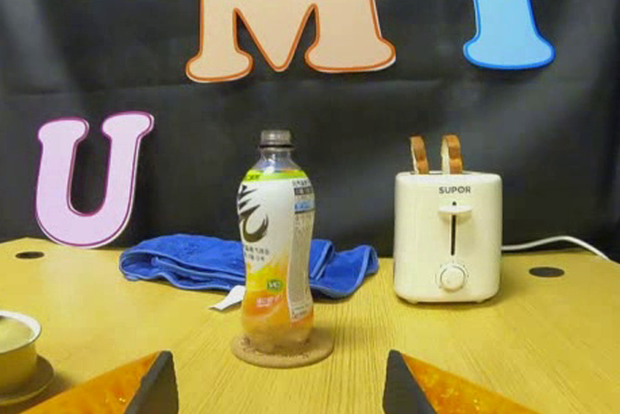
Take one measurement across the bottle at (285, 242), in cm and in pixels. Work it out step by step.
Actual size ≈ 6.2 cm
Edges: (242, 242), (311, 242)
Apparent size = 311 − 242 = 69 px
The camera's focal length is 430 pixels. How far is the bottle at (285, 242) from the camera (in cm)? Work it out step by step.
Distance from the camera = focal length × actual size / apparent size = 430 × 6.2 / 69 = 38.6 cm
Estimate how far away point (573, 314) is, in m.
0.409
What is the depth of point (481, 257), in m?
0.470
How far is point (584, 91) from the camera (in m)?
0.693
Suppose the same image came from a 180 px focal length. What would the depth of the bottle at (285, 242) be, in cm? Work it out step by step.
Distance from the camera = focal length × actual size / apparent size = 180 × 6.2 / 69 = 16.2 cm
